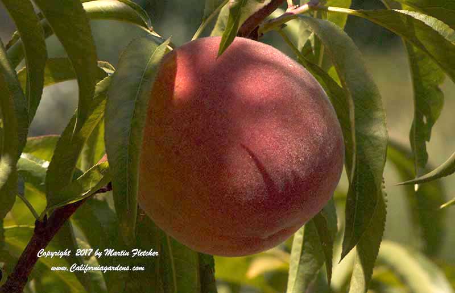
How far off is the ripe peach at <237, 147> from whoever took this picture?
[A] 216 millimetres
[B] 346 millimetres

B

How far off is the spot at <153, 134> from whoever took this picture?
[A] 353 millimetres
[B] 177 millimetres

A

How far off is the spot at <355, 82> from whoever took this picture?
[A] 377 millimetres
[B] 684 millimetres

A

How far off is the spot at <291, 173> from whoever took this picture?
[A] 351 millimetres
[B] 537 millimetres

A

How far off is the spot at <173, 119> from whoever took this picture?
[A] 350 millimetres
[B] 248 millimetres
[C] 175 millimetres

A

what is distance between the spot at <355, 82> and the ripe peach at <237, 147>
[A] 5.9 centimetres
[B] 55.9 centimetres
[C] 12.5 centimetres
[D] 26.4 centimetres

A

